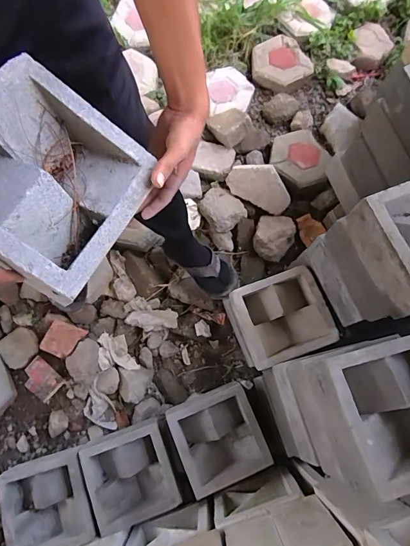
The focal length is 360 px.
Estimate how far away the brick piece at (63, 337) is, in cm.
102.4
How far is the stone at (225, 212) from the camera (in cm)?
112.1
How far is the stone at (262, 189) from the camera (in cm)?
106.8
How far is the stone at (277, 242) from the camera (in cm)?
108.9
